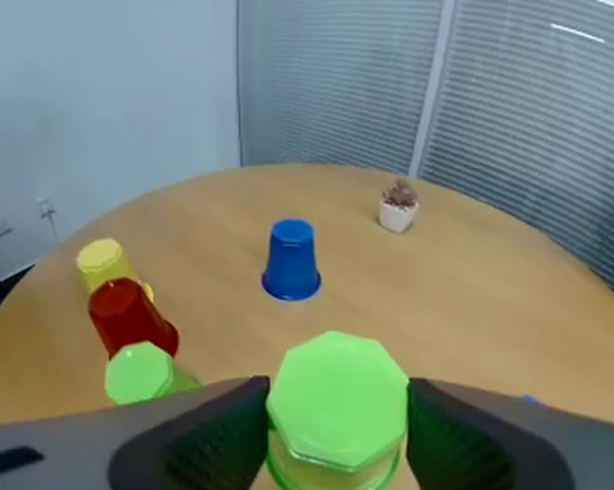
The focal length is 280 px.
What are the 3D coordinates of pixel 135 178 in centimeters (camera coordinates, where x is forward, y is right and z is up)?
(148.9, -100.0, 38.1)

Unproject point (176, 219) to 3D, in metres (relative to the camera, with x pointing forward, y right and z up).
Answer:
(0.456, -0.222, 0.043)

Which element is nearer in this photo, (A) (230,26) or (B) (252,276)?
(B) (252,276)

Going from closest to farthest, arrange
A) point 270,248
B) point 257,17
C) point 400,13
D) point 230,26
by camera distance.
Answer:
point 270,248 → point 400,13 → point 257,17 → point 230,26

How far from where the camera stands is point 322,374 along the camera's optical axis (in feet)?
0.304

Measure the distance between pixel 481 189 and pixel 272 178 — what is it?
2.149 feet

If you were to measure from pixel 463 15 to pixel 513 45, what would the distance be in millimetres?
170

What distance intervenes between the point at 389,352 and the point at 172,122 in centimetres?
163.0

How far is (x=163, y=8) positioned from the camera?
1062 millimetres

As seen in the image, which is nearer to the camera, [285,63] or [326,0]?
[326,0]

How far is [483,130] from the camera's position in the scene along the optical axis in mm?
700

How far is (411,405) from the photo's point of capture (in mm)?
84

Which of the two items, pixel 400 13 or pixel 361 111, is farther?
pixel 361 111

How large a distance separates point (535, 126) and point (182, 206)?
0.896 m

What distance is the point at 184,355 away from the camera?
26.1 centimetres

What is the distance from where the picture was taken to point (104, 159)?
1328 millimetres

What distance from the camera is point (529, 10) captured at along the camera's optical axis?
458 mm

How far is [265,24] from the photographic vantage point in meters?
1.105

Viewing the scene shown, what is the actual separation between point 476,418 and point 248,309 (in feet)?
0.917

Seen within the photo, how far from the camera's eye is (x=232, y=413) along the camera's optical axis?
7.5 centimetres

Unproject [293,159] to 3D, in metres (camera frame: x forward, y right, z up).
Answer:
(1.360, -0.073, 0.424)

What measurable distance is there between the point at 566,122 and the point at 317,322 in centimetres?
81.4

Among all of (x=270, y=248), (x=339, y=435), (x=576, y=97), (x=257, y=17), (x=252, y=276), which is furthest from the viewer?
(x=257, y=17)
